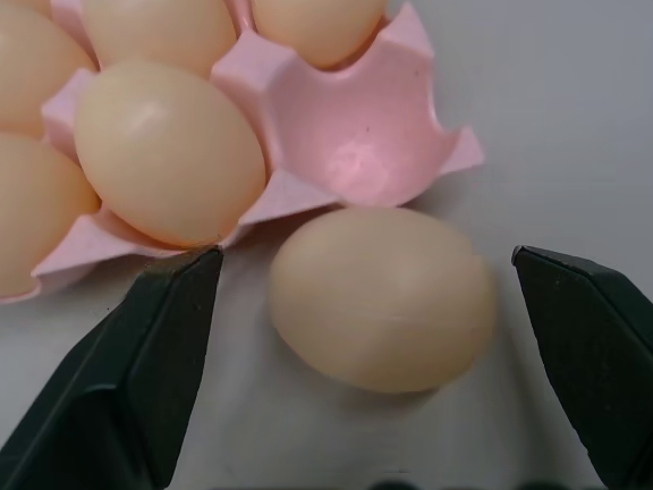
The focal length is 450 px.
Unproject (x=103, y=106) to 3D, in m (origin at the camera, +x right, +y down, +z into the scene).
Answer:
(-0.046, -0.028, 0.090)

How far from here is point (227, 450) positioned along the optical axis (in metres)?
0.096

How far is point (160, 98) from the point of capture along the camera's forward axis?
0.092m

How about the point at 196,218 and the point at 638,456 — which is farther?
the point at 196,218

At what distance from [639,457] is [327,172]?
0.294ft

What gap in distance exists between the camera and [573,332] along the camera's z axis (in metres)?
0.079

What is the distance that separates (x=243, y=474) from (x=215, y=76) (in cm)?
9.4

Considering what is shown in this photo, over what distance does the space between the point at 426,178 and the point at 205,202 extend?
0.166 feet

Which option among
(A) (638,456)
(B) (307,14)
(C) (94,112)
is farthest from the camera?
(B) (307,14)

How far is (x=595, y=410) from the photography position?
0.073 metres

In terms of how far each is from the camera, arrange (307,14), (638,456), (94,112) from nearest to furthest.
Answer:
(638,456), (94,112), (307,14)

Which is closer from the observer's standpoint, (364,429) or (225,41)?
(364,429)

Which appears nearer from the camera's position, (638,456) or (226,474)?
(638,456)

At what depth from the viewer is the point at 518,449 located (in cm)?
9.2

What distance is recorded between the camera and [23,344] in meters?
0.111

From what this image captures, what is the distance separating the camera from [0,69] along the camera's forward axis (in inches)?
4.34

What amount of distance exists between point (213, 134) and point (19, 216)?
0.043 meters

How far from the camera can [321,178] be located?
0.121m

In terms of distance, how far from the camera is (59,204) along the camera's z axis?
96 millimetres

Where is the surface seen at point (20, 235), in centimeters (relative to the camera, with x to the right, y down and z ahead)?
(-6.3, -0.2, 9.1)

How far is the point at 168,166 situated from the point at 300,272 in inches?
1.39

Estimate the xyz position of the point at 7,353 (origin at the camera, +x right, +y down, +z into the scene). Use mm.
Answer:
(-80, 27, 110)

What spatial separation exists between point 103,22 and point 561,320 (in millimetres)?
125
